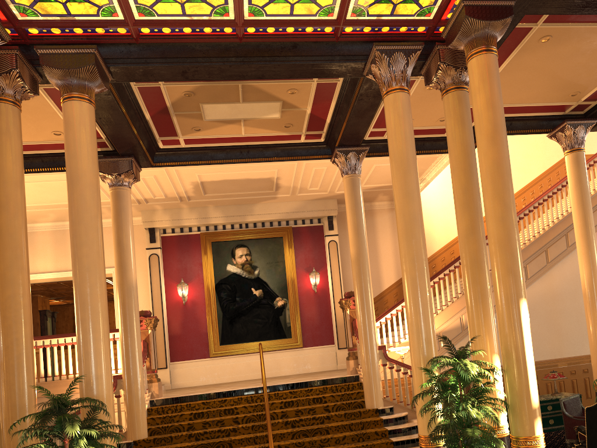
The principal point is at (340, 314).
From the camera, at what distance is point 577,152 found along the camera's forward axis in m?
9.63

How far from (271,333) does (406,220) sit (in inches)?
326

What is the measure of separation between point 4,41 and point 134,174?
3.63m

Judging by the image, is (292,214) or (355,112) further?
(292,214)

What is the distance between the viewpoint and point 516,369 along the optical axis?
5655 mm

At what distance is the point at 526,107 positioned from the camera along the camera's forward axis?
373 inches

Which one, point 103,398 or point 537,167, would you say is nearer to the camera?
point 103,398

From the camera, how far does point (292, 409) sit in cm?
944

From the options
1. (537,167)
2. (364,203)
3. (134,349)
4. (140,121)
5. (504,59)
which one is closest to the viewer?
(504,59)

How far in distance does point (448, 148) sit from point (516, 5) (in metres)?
1.74

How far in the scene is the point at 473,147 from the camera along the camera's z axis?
670cm

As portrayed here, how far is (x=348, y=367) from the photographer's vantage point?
35.4ft

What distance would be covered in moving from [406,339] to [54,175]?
26.8 feet

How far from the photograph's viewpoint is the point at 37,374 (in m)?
15.4

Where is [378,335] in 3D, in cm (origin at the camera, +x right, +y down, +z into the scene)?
(87, 45, 1091)

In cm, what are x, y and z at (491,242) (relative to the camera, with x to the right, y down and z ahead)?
(175, -83, 585)

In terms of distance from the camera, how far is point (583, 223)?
31.3ft

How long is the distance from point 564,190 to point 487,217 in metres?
7.21

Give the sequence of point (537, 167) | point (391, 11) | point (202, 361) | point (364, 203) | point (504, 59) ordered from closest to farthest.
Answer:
point (391, 11), point (504, 59), point (202, 361), point (364, 203), point (537, 167)

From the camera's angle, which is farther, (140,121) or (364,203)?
(364,203)

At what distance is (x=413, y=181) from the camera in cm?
650

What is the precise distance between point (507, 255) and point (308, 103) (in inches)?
181

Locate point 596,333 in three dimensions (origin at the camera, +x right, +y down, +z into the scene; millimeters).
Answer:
(4799, 353, 9429)
